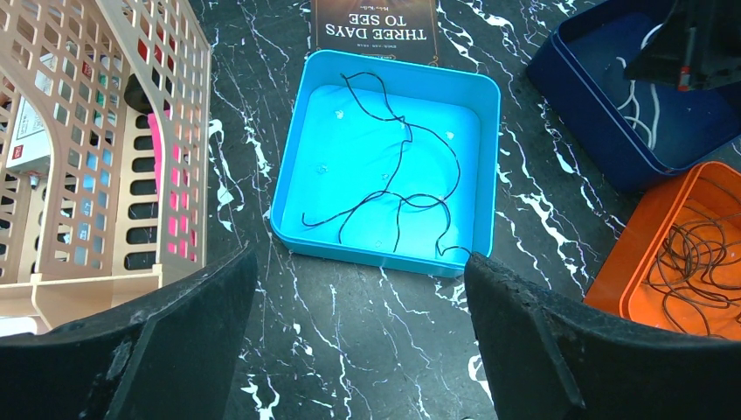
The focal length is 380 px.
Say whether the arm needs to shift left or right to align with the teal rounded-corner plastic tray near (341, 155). Left
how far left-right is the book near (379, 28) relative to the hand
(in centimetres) Right 2.0 cm
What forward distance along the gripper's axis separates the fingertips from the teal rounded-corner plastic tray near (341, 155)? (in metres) 0.207 m
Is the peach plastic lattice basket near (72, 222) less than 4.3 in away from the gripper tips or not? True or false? False
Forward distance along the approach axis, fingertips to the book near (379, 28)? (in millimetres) 343 mm
